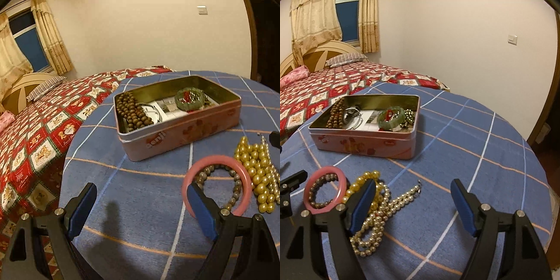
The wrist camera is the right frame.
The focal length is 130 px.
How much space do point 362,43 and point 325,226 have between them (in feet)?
7.99

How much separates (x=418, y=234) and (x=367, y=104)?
0.979 feet

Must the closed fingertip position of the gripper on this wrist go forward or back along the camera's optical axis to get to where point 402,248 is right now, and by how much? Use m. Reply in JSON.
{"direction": "back", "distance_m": 0.027}

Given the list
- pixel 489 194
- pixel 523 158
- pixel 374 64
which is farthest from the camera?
pixel 374 64

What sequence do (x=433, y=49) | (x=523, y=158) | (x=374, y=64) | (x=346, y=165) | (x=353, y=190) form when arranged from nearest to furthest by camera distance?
(x=353, y=190) → (x=346, y=165) → (x=523, y=158) → (x=374, y=64) → (x=433, y=49)

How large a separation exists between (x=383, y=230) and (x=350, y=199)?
0.229 feet

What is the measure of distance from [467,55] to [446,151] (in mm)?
1418

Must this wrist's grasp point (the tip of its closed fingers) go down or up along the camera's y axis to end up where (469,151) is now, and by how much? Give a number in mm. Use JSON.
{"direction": "up", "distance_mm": 24}

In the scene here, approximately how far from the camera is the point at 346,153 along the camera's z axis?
20.0 cm

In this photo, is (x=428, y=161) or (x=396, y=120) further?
(x=396, y=120)

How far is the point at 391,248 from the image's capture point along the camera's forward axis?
0.324 feet

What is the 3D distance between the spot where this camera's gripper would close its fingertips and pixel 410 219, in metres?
0.05

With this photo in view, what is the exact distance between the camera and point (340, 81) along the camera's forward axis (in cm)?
57.8

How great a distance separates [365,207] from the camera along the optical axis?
7.9 centimetres

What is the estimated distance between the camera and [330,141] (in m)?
0.18

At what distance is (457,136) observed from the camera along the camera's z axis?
25.4 cm

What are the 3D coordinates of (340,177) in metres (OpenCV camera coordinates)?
(-0.103, 0.048, 0.144)

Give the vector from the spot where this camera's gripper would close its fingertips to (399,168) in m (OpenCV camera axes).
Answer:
(-0.022, -0.002, 0.059)

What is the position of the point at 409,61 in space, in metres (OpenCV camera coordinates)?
(-0.159, -1.360, 1.994)

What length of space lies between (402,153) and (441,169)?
0.199 ft

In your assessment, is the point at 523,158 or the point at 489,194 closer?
the point at 489,194

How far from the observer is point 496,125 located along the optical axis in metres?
0.29

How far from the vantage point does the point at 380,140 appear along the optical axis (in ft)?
0.59

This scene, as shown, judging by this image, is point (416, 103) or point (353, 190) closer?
point (353, 190)

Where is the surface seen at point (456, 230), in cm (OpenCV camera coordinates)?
(4.3, 10.0, 11.8)

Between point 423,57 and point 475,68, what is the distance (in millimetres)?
899

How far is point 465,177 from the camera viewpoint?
0.18 meters
